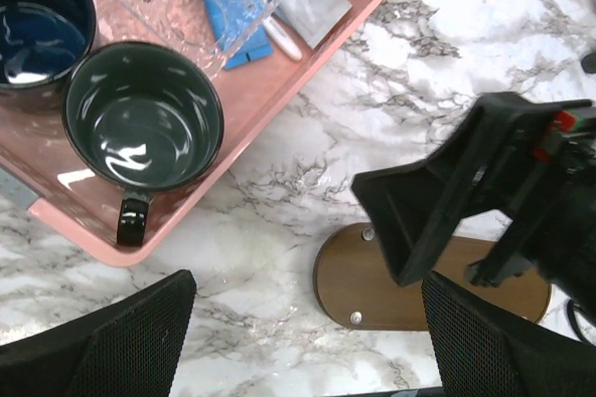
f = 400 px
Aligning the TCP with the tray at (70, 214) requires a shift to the left.
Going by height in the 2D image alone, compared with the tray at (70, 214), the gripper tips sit lower.
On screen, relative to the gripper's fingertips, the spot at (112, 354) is lower.
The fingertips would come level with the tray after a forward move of 7.7 cm.
